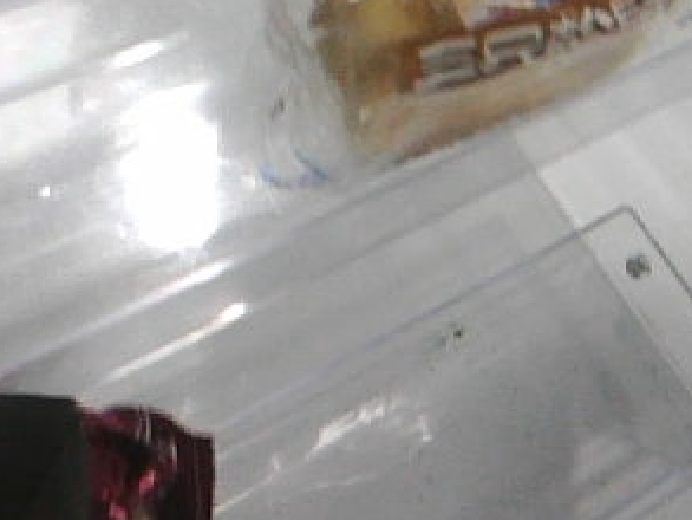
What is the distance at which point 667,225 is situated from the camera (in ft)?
1.349

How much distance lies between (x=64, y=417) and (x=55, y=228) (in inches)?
11.05

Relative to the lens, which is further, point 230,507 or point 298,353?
point 298,353

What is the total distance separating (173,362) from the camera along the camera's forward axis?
1.201 ft

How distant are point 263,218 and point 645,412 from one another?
0.469ft

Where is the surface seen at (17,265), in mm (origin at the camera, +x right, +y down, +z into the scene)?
(-102, 2, 373)

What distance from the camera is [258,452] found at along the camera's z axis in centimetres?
35.6

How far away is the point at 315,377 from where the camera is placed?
0.370 metres

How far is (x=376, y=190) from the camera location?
0.403m

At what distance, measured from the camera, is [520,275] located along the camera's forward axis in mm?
395

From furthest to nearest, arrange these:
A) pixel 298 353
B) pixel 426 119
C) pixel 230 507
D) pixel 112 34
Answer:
1. pixel 112 34
2. pixel 298 353
3. pixel 230 507
4. pixel 426 119

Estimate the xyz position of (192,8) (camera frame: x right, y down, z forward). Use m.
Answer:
(-0.055, -0.091, 0.425)

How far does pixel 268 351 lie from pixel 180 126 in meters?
0.087

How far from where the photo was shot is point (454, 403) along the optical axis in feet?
1.221

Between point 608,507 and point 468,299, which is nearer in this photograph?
point 608,507

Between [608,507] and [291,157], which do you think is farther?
[608,507]

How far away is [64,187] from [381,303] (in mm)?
110

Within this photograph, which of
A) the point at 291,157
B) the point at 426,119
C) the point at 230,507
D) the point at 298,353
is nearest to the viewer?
the point at 426,119

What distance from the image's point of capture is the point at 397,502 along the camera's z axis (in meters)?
0.355

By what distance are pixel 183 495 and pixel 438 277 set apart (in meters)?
0.178

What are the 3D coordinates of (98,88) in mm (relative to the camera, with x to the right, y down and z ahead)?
(-84, -59, 405)

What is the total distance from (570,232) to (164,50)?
0.517 feet

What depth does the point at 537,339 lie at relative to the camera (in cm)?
38.5
